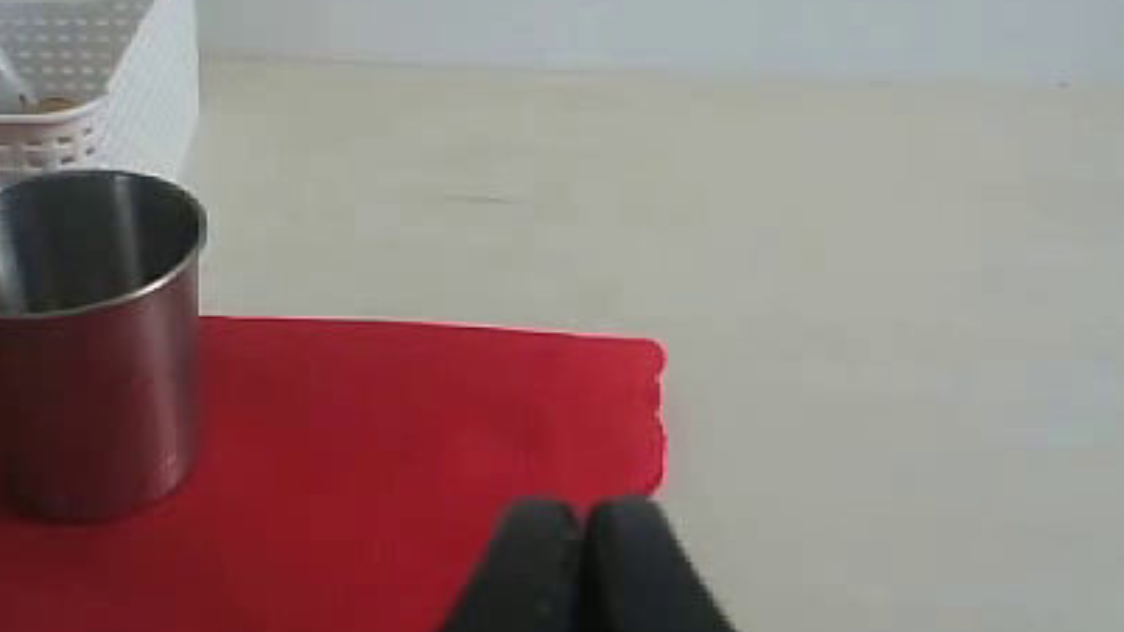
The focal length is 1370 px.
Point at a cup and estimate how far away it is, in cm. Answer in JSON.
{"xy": [60, 278], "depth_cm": 41.6}
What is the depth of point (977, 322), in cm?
51.1
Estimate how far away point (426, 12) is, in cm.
68.5
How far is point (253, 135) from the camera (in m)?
0.625
